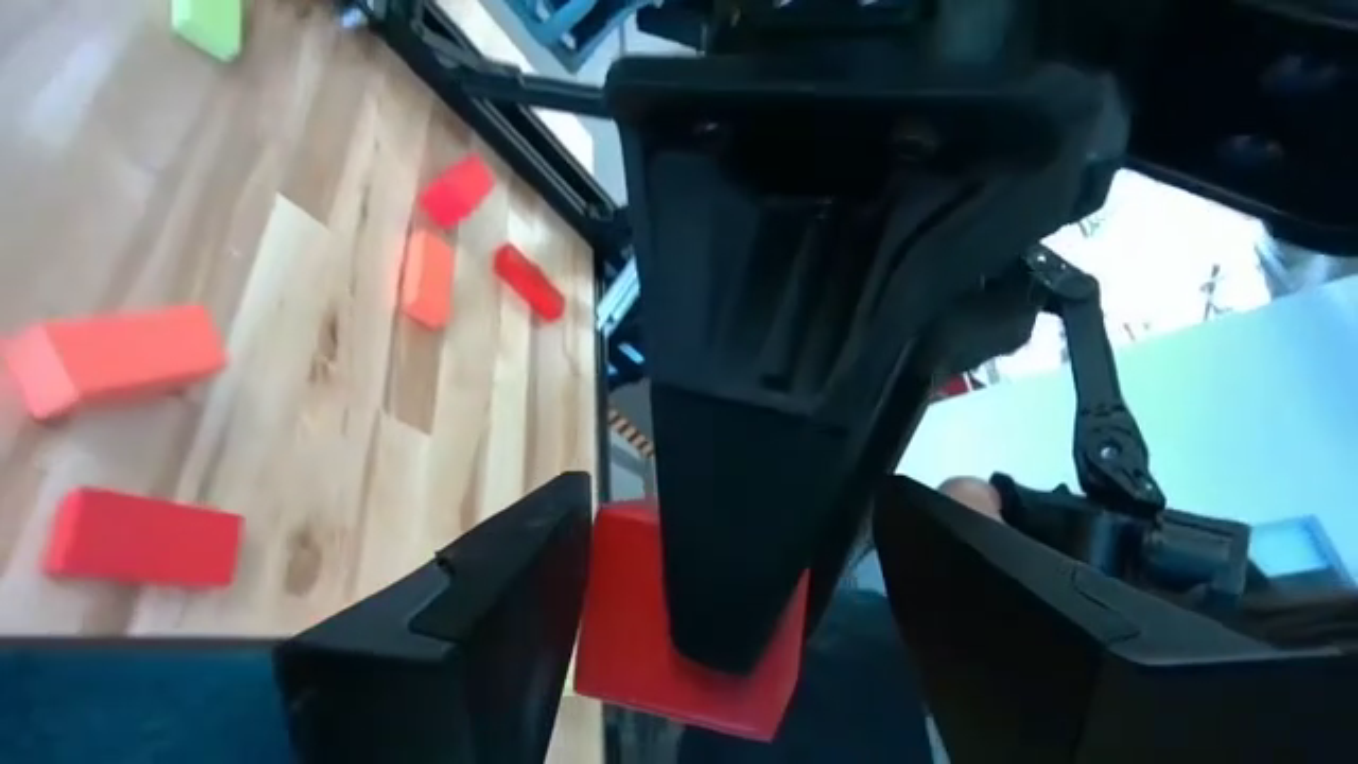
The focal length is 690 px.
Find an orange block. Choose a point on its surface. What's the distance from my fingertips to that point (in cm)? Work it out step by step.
Where the fingertips would meet: at (747, 508), depth ≈ 11.0 cm
Orange block: at (100, 359), depth ≈ 25.8 cm
Forward = object depth − fingertip depth = 25.8 − 11.0 = 14.8 cm
Right of the fingertips ≈ -23.1 cm
Down from the fingertips ≈ -3.0 cm
Straight-line distance = √(forward² + right² + down²) = √(14.8² + (-23.1)² + (-3.0)²) = 27.6 cm
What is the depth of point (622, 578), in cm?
10.5
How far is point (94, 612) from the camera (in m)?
0.255
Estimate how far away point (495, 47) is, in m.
0.635
